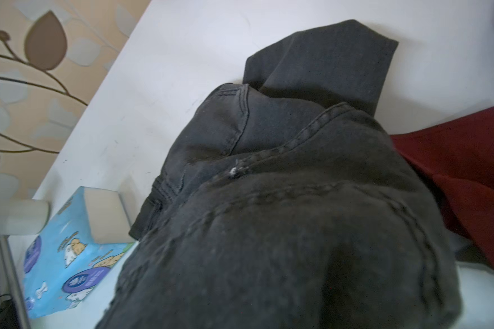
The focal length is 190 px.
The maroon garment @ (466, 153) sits 0.187 meters from the gripper's fingertips.
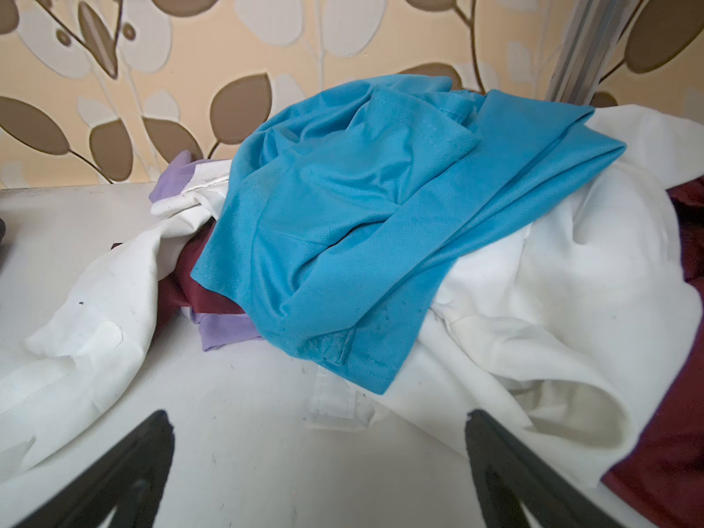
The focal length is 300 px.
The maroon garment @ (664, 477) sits 0.178 meters from the gripper's fingertips.
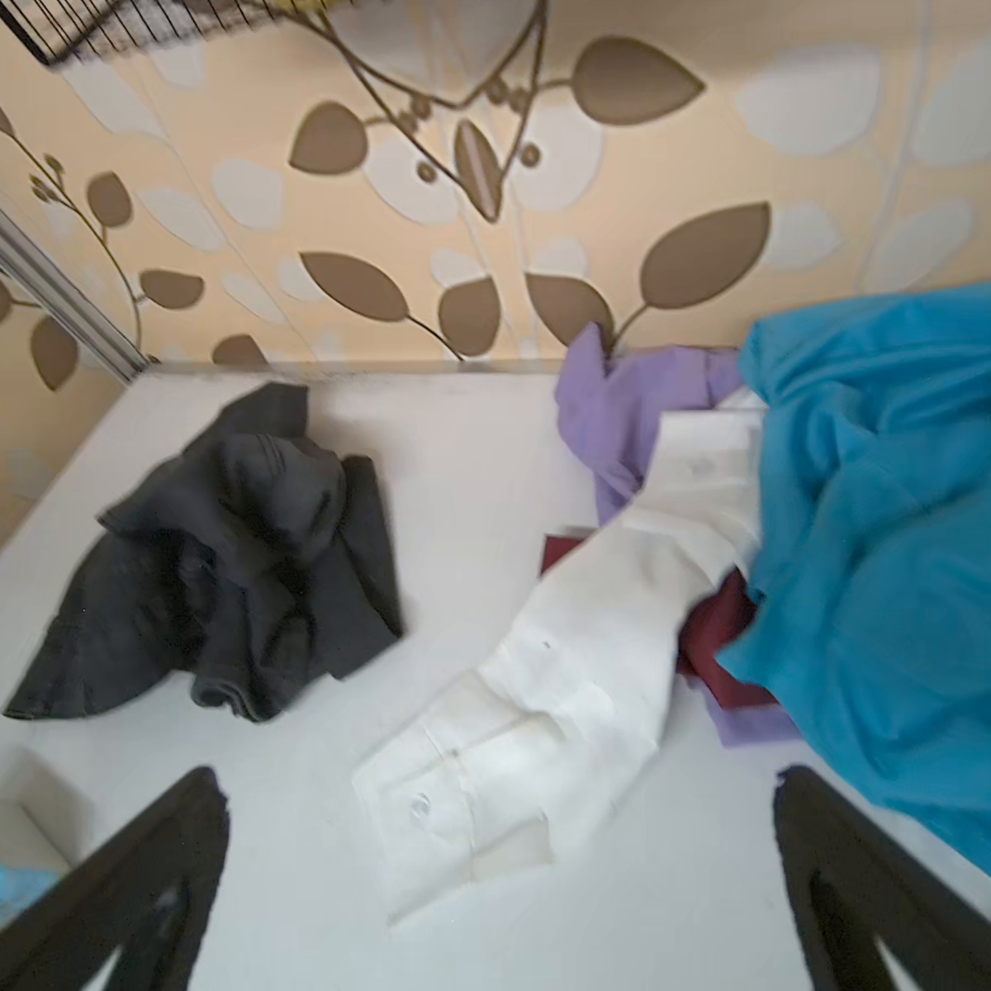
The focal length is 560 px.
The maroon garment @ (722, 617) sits 0.251 meters from the gripper's fingertips.
